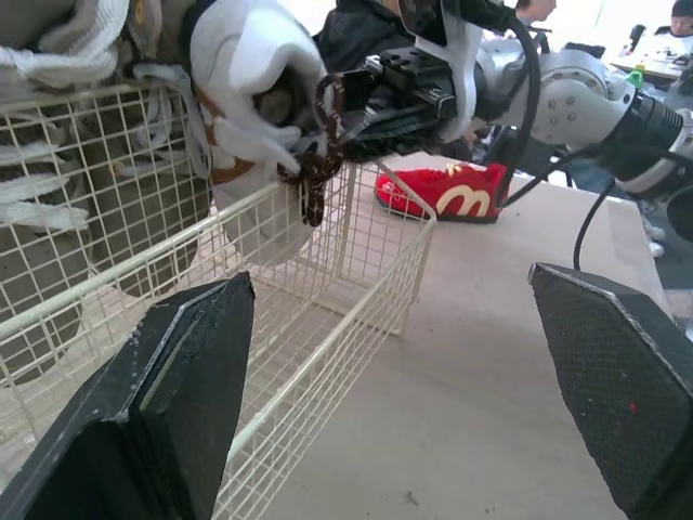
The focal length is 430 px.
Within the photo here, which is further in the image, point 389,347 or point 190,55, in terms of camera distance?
point 389,347

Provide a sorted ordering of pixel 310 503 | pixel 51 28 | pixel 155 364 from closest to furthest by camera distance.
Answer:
pixel 155 364 < pixel 51 28 < pixel 310 503

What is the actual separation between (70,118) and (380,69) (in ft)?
0.54

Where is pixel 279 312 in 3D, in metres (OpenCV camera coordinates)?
(-0.060, 0.047, 0.367)

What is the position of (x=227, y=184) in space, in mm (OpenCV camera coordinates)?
(-69, -41, 241)

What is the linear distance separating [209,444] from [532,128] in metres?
0.29

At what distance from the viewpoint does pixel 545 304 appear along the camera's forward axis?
9.7cm

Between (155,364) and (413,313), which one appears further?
(413,313)

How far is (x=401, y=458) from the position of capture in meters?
0.26

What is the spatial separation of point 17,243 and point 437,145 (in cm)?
22.2

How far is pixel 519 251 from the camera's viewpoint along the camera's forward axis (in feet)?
1.59

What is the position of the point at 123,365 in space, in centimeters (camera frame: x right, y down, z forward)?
(-3.3, 1.6, 6.2)

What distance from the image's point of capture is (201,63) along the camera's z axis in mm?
196

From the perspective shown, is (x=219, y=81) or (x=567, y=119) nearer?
(x=219, y=81)

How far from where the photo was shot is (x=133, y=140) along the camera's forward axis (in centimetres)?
21.8

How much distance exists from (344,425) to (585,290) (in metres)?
0.23

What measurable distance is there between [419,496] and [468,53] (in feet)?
0.84

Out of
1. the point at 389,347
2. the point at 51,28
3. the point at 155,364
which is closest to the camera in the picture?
the point at 155,364

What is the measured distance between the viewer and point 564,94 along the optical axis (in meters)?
0.28

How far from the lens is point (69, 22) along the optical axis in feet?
0.53

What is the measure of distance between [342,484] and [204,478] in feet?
0.66

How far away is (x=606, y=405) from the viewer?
0.238ft

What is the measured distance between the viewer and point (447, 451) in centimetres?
26.7
